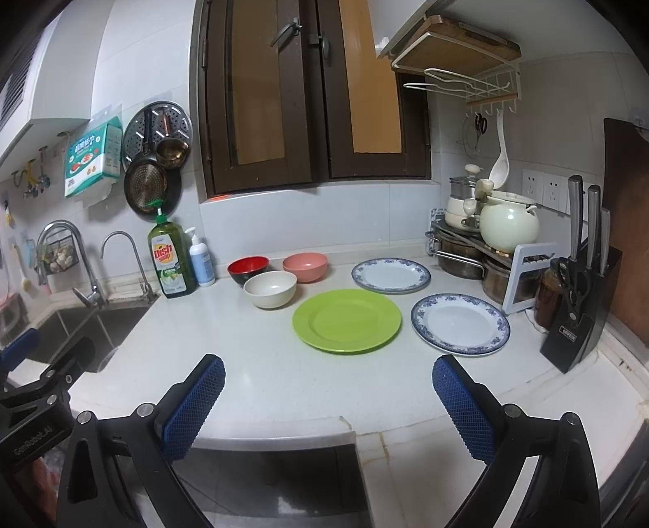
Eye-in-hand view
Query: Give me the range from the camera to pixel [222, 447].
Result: 0.266 metres
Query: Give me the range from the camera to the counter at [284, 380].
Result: 0.368 metres
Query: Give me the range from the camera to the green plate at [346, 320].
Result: 0.503 metres
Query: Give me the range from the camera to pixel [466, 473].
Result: 0.183 metres
